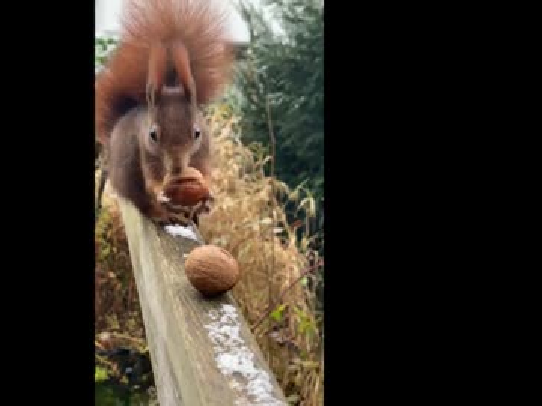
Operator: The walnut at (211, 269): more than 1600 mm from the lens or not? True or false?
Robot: False.
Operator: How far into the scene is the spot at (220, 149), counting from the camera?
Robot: Roughly 884 mm.
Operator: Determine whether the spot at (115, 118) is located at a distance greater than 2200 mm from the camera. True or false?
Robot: False.
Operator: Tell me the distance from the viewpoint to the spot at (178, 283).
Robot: Roughly 843 mm.
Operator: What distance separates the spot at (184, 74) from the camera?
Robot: Roughly 879 mm.
